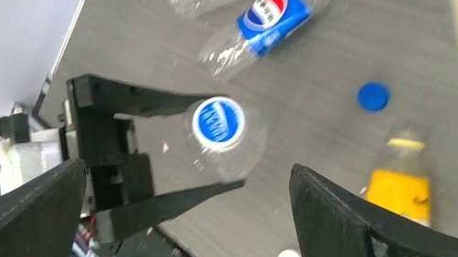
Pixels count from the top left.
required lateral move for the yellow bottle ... right
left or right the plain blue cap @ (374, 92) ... right
